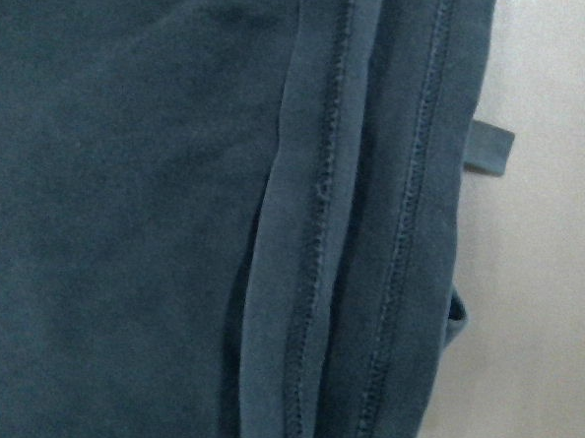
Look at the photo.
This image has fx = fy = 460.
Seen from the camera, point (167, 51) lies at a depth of 0.15 metres.
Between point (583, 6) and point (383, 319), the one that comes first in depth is point (383, 319).
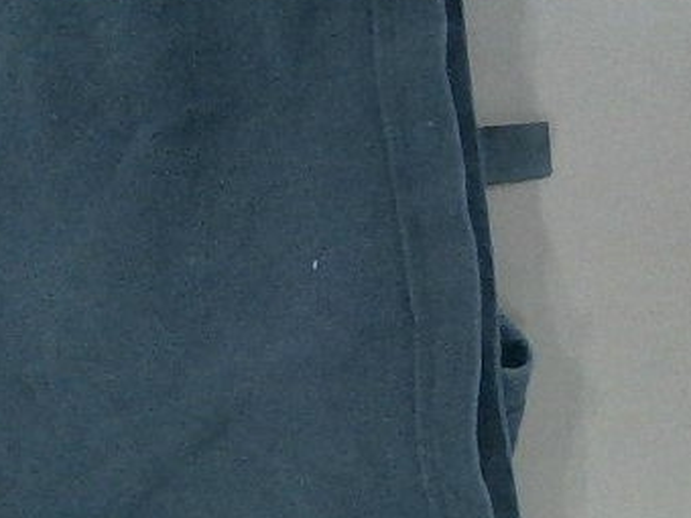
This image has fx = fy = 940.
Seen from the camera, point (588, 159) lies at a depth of 0.28 metres.
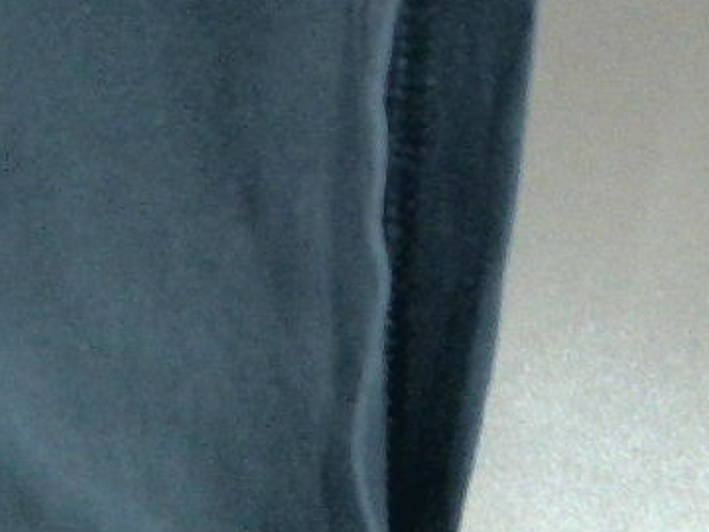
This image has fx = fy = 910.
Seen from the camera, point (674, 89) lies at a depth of 0.17 metres.
